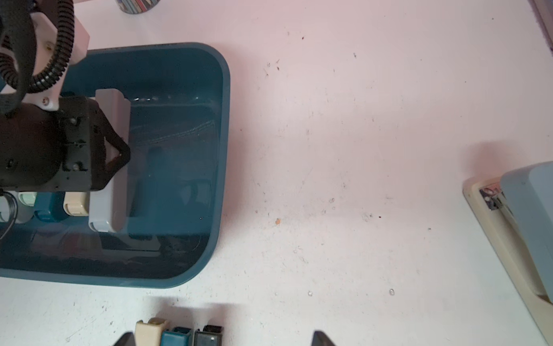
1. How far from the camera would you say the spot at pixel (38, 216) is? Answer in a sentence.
Looking through the camera, the spot at pixel (38, 216) is about 27.5 cm away.
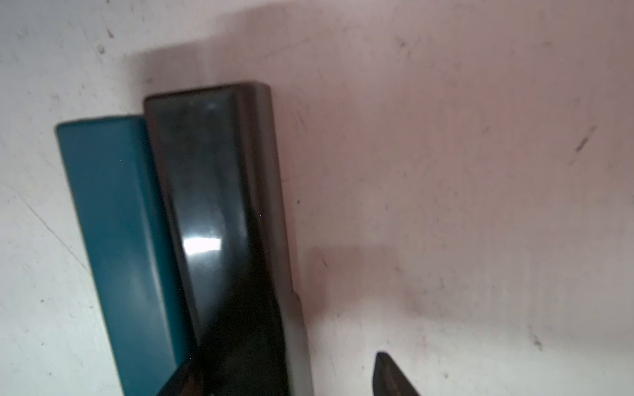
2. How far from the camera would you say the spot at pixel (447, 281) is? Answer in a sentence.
Looking through the camera, the spot at pixel (447, 281) is about 11.3 cm away.
